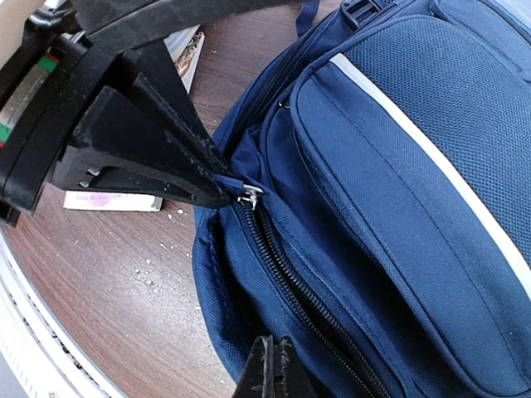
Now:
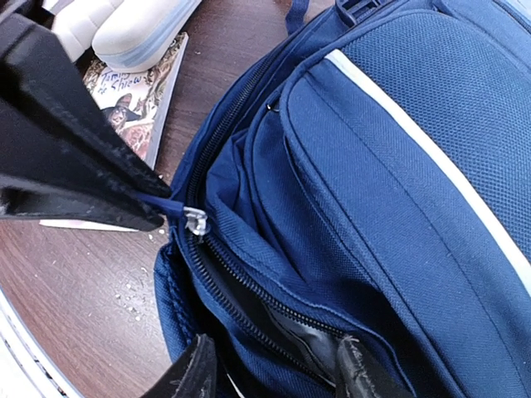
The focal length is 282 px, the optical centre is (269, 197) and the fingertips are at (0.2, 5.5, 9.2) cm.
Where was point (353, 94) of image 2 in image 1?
[353, 92]
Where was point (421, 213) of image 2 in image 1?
[412, 195]
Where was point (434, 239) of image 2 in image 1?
[424, 217]
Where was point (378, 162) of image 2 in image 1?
[375, 151]
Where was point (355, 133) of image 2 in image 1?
[355, 127]
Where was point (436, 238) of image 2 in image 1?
[425, 216]
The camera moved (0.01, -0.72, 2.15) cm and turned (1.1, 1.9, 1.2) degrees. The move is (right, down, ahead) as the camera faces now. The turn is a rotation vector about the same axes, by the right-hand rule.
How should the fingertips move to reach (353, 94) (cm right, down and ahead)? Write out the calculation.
In image 1: (353, 92)
Lens distortion: noticeable, but triangulation still works here
Corrected for the turn = (353, 92) rotated by (-1.1, -1.9, -1.2) degrees = (340, 97)
Shift in x = 340 − 353 = -13 px
Pixels from centre = 340 − 269 = 71 px
Depth = (focal length × move right − pixels from centre × move ahead) / shift = (282 × 0.01 − 71 × 2.15) / (-13) = (2.82 − 152.65) / (-13) = -149.83 / (-13) = 11.5 cm
Right of the camera ≈ 3.7 cm
Down from the camera ≈ -4.6 cm
From the fingertips = (right, down, depth) − fingertips = (3.7, -4.6, 11.5) − (0.2, 5.5, 9.2) = (3.5, -10.1, 2.3) cm
Between the fingers? no
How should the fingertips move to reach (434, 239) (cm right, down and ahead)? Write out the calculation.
In image 1: (424, 217)
Lens distortion: too large to triangulate
Depth by eye ≈ 9.7 cm
Right of the camera ≈ 6.4 cm
Down from the camera ≈ 1.6 cm
From the fingertips = (right, down, depth) − fingertips = (6.4, 1.6, 9.7) − (0.2, 5.5, 9.2) = (6.2, -3.9, 0.5) cm
Between the fingers? no
